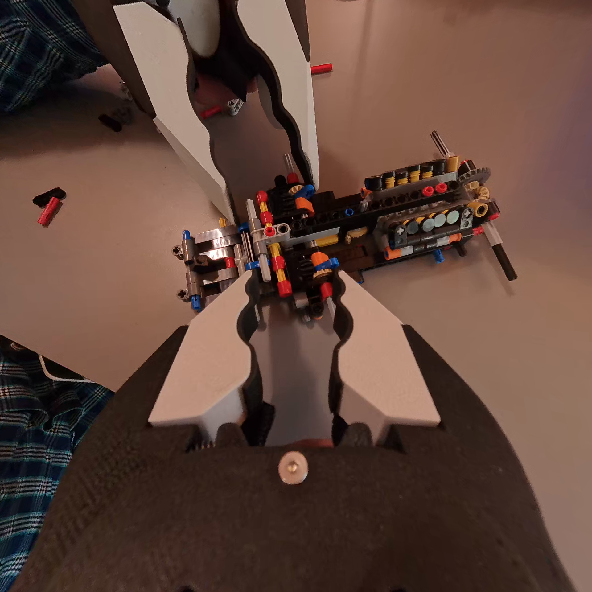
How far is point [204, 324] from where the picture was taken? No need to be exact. 9cm
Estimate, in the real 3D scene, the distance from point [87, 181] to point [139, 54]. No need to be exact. 14cm
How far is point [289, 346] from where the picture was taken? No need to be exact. 16cm
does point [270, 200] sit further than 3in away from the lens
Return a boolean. True
